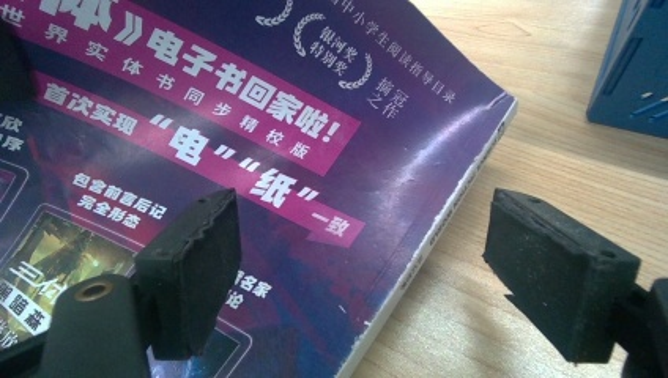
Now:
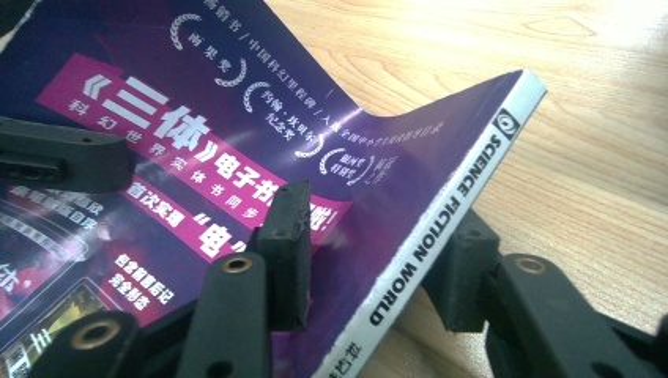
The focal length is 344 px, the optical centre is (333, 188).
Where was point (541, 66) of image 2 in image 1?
[490, 59]
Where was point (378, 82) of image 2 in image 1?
hidden
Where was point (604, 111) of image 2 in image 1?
[536, 90]
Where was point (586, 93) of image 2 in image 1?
[523, 78]
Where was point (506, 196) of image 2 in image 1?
hidden
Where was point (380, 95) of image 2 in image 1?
hidden
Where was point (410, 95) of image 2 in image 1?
hidden
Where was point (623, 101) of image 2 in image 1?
[550, 83]
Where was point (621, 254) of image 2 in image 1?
[547, 188]
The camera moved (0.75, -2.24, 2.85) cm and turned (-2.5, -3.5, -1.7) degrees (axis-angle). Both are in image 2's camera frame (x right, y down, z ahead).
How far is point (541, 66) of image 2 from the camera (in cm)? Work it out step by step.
Same point in image 1: (490, 59)
Lens distortion: small
Corrected for the turn = (490, 59) rotated by (2.5, 3.5, 1.7) degrees = (523, 43)
Shift in y = 43 - 66 = -23 px
Pixels from centre = 43 - 188 = -145 px
Depth = (focal length × move down - pixels from centre × move ahead) / shift = (344 × (-2.24) - (-145) × 2.85) / (-23) = (-770.56 - (-413.25)) / (-23) = -357.31 / (-23) = 15.5 cm
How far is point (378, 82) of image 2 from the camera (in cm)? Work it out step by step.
Same point in image 1: hidden, so can't triangulate
Depth by eye ≈ 16.7 cm
